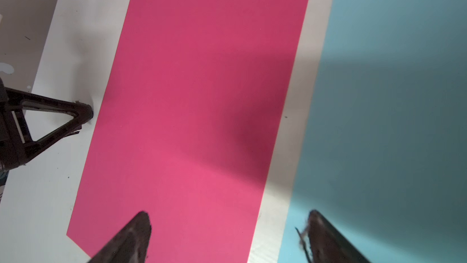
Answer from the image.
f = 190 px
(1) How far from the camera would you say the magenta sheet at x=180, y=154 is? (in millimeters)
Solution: 178
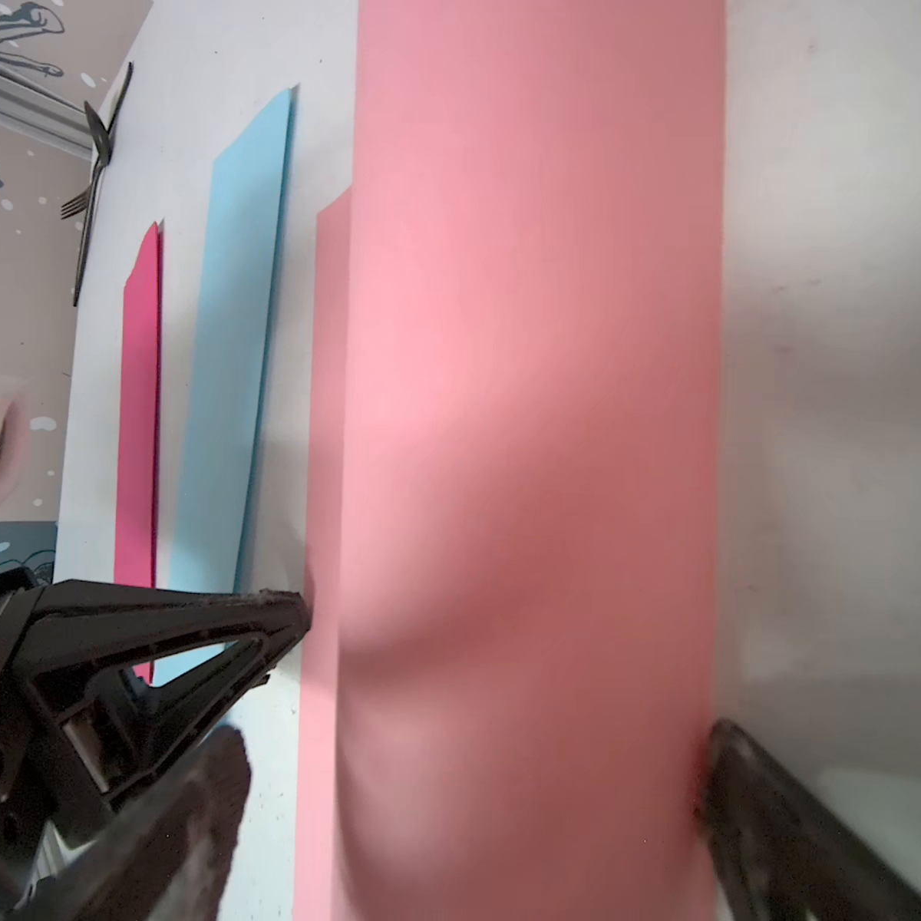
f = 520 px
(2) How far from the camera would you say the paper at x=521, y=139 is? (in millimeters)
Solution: 77
